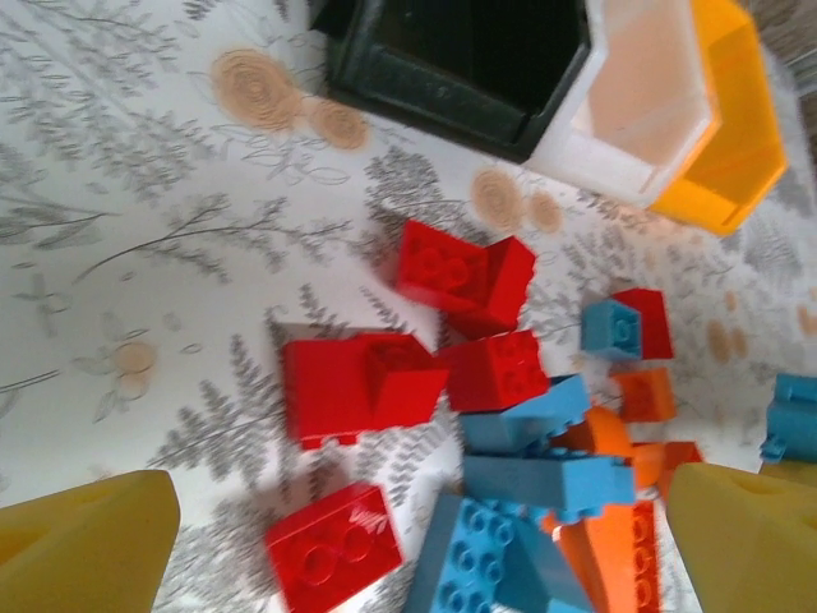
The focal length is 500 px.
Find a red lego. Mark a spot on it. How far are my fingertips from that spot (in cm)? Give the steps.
Where the fingertips would meet: at (422, 489), depth ≈ 9.4 cm
Red lego: at (335, 549), depth ≈ 18.0 cm
Ahead = object depth - fingertip depth = 18.0 - 9.4 = 8.6 cm
Right of the fingertips ≈ -3.0 cm
Down from the fingertips ≈ 5.4 cm
Straight-line distance = sqrt(ahead^2 + right^2 + down^2) = sqrt(8.6^2 + (-3.0)^2 + 5.4^2) = 10.6 cm
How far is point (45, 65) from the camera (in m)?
0.178
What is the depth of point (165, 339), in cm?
18.1
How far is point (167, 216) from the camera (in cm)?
19.1
